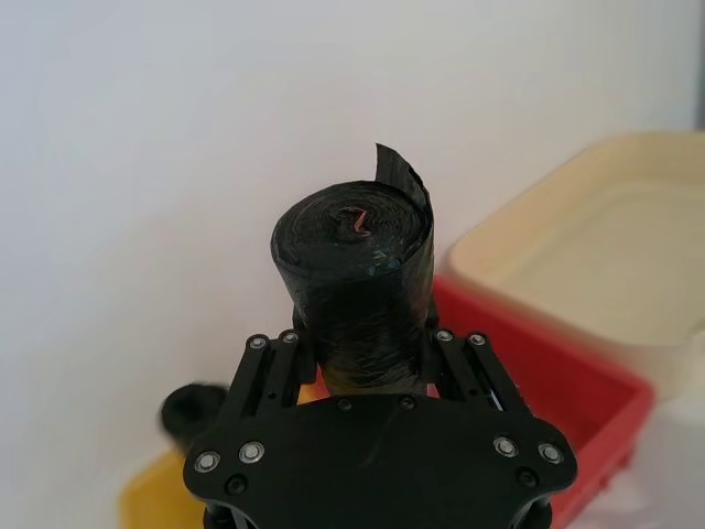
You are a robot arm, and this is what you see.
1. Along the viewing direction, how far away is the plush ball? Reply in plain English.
No plush ball in view, so I can't say.
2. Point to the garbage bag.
[355, 289]
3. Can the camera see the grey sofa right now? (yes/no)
no
